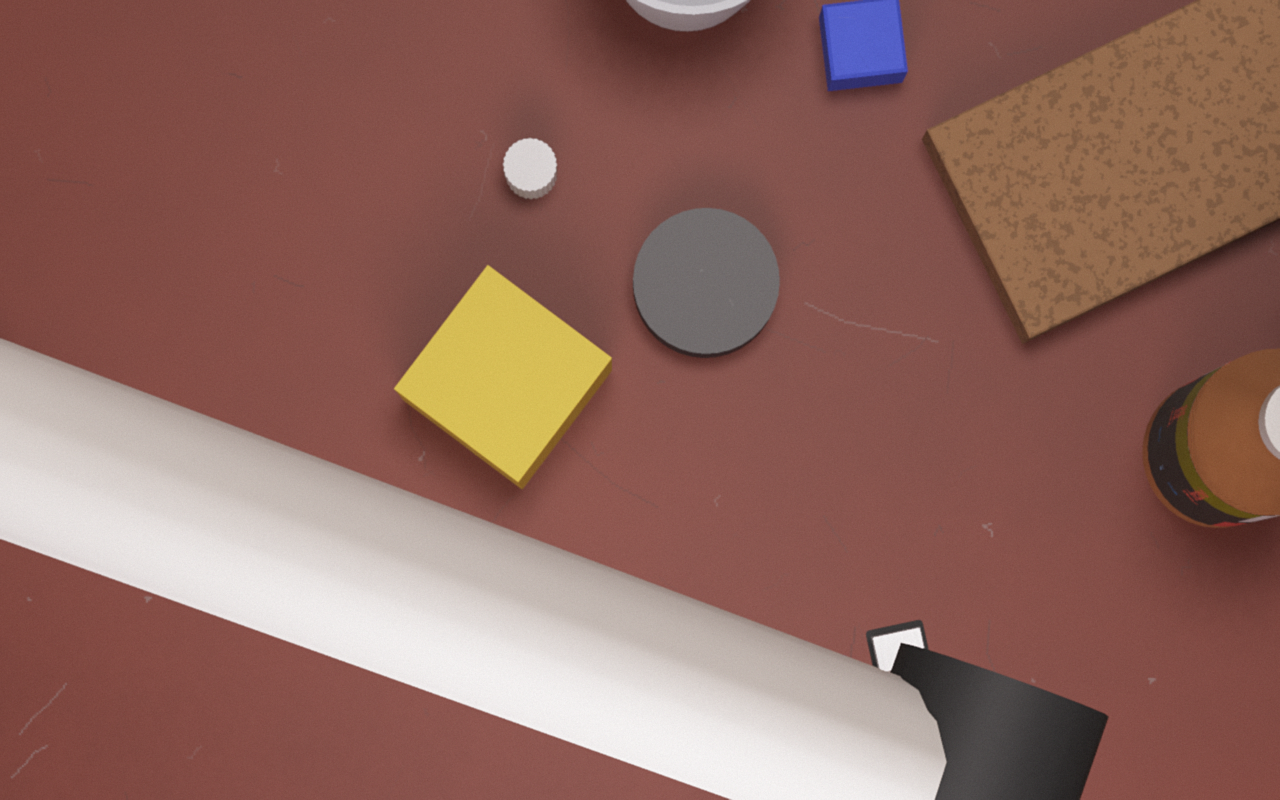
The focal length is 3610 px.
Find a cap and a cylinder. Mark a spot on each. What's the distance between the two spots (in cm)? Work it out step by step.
Cap: pixel (530, 168), depth ≈ 141.4 cm
Cylinder: pixel (705, 282), depth ≈ 141.5 cm
Gap in the image plane ≈ 8.2 cm
Depth gap = 141.5 − 141.4 = 0.1 cm
Straight-line distance = √(gap in the image plane² + depth gap²) = √(8.2² + 0.1²) = 8.2 cm
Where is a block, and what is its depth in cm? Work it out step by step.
Pixel: (504, 377)
Edge pixels: (440, 328), (570, 425)
Size in the image = √((570 − 440)² + (425 − 328)²) = 162 px
True size ≈ 6.2 cm
Depth = focal length × true size / size in the image = 3610 × 6.2 / 162 = 138.2 cm
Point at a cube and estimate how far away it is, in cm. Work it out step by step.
Pixel: (862, 44)
Edge pixels: (823, 48), (903, 39)
Size in the image = √((903 − 823)² + (48 − 39)²) = 81 px
True size ≈ 3.2 cm
Depth = focal length × true size / size in the image = 3610 × 3.2 / 81 = 142.6 cm
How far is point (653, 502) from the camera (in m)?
1.429
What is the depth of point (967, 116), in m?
1.413
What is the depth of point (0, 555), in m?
1.426
